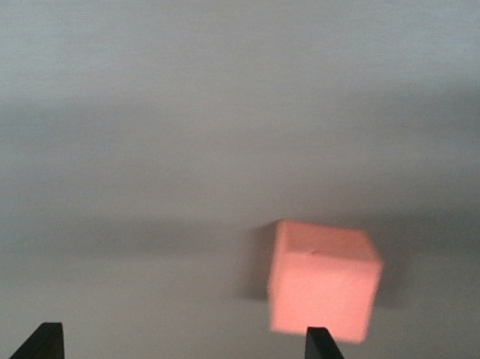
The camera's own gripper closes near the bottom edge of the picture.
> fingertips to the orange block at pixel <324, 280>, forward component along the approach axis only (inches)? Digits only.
4.0
